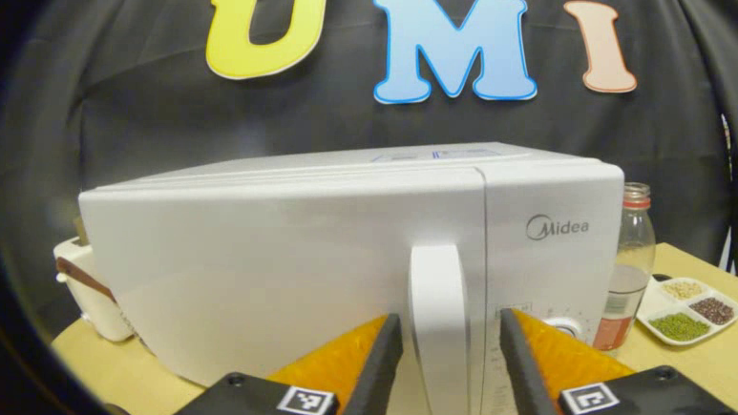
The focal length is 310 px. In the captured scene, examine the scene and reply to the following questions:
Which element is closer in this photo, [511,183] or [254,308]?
[511,183]

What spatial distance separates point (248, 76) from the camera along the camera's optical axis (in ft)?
1.888

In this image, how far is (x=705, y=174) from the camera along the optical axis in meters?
0.428

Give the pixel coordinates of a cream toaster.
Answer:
(88,288)

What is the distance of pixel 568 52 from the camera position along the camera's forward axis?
0.506 metres

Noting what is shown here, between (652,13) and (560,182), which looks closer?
(560,182)

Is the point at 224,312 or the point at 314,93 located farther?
the point at 314,93

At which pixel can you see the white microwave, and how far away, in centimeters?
(267, 279), 15.9 centimeters

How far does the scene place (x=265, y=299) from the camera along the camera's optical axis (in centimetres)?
16.2

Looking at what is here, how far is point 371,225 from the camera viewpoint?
14.2 centimetres

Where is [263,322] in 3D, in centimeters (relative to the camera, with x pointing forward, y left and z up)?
(16.6, 6.7, -7.9)

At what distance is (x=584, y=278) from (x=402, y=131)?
0.503 meters

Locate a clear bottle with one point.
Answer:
(628, 259)

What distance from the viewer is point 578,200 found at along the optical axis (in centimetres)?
12.1

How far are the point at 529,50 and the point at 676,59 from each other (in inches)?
19.01

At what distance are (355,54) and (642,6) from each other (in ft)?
2.826

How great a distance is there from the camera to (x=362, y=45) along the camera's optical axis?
0.554m

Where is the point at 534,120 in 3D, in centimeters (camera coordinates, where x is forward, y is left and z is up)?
(55.2, -34.4, 20.9)

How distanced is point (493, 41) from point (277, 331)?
2.245ft

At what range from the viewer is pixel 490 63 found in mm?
537
